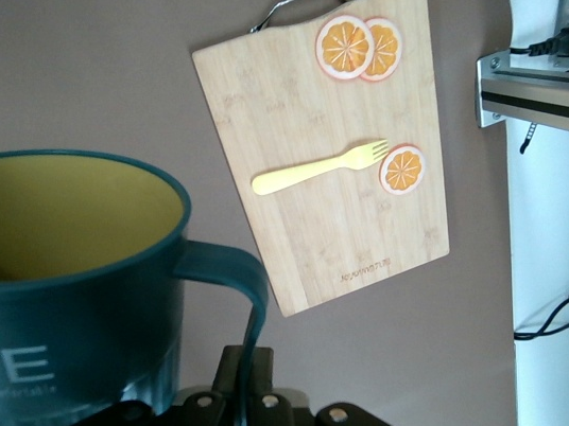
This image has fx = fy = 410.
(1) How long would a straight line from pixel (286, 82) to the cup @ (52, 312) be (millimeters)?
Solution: 364 millimeters
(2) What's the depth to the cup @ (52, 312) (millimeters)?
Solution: 86 millimeters
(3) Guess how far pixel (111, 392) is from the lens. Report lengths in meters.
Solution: 0.106 meters
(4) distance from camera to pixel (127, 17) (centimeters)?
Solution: 37.2 centimeters
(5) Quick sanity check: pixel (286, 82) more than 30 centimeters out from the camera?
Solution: Yes
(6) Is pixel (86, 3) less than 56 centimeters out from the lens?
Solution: Yes
